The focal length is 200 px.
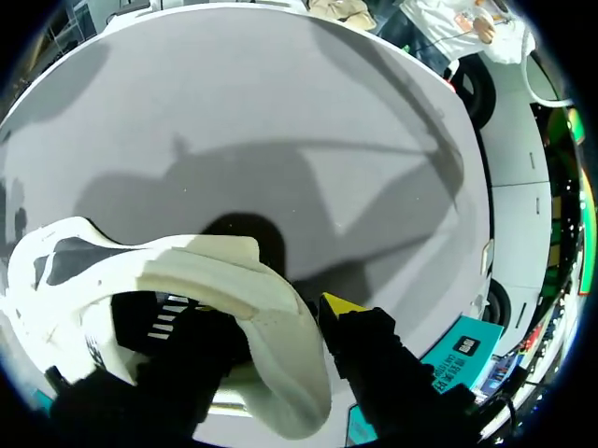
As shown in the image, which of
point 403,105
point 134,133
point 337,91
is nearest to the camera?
point 134,133

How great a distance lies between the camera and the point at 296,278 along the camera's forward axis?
0.546ft

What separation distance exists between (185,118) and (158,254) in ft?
0.405

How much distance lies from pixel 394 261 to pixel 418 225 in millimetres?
66

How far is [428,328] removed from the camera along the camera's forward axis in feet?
0.828

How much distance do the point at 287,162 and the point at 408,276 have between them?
0.676 ft

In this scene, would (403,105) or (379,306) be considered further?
(403,105)

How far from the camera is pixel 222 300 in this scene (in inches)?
2.61

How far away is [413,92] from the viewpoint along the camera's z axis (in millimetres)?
247

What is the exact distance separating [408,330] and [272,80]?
36.9 centimetres

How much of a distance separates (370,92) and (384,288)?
248 mm

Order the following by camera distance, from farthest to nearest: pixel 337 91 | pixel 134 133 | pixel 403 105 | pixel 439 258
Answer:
pixel 439 258 → pixel 403 105 → pixel 337 91 → pixel 134 133

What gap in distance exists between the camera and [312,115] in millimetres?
173

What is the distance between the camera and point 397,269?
0.212 meters

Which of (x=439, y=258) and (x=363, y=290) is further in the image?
(x=439, y=258)

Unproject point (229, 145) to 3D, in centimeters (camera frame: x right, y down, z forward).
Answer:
(-5.2, -6.4, 14.7)

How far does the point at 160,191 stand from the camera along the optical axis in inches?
5.03

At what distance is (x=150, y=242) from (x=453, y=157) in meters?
0.488

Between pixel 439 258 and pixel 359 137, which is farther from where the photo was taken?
pixel 439 258

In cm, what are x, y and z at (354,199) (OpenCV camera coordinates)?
(6.1, -2.4, 18.8)

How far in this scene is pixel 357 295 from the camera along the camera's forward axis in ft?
0.623

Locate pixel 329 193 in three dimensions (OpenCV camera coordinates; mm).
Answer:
(34, -27, 178)

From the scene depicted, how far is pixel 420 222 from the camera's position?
0.753 ft
